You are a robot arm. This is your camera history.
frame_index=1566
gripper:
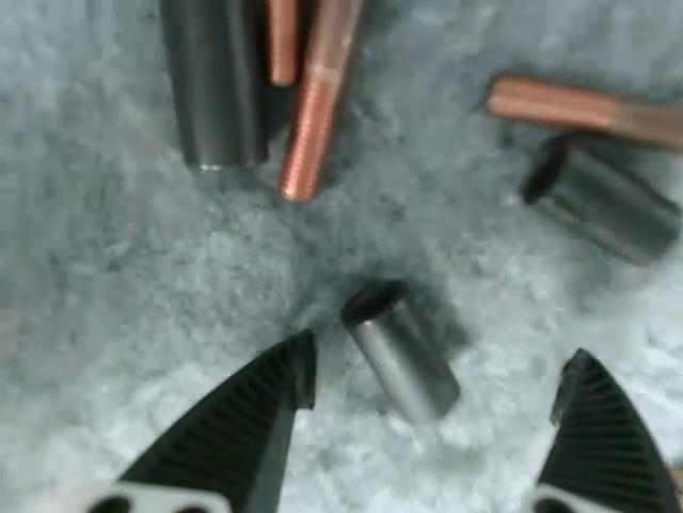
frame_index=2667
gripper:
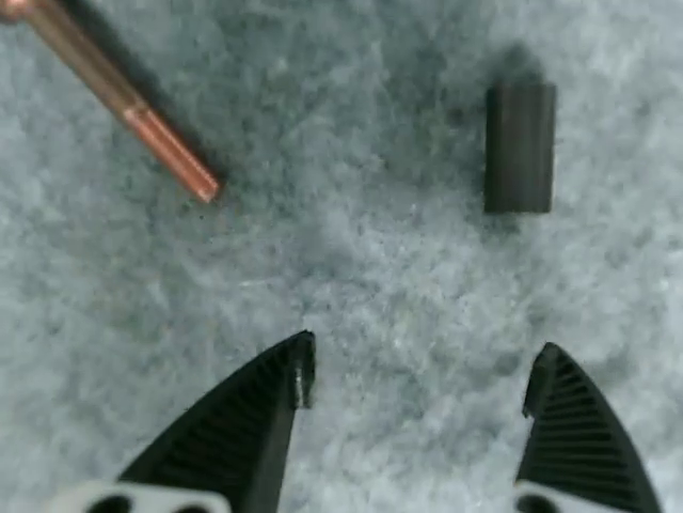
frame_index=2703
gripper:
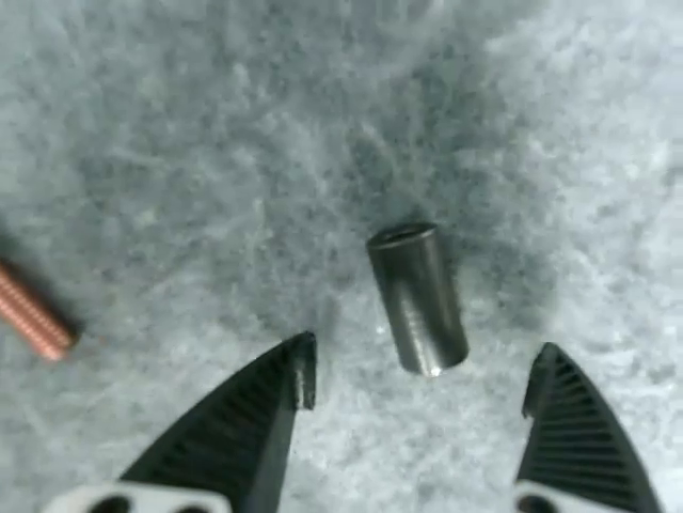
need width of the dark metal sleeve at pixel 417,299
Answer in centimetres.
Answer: 1.8 cm
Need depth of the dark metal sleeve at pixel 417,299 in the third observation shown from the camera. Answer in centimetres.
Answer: 11.2 cm
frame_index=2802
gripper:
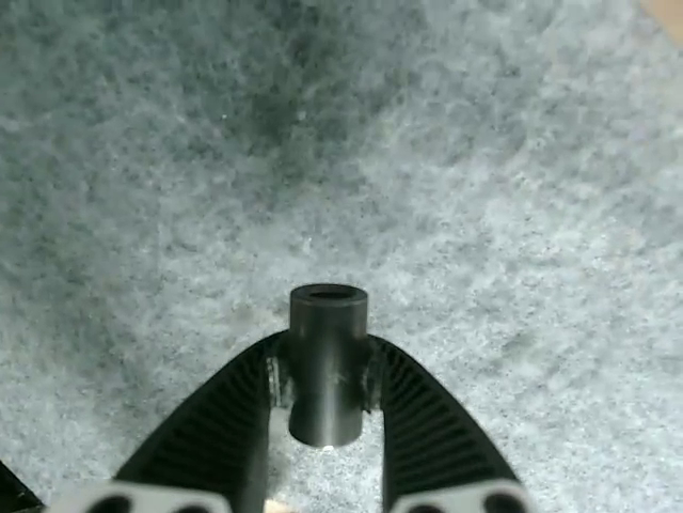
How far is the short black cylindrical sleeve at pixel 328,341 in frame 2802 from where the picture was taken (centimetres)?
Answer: 10.9 cm
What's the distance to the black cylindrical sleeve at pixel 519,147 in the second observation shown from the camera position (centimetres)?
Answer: 12.5 cm
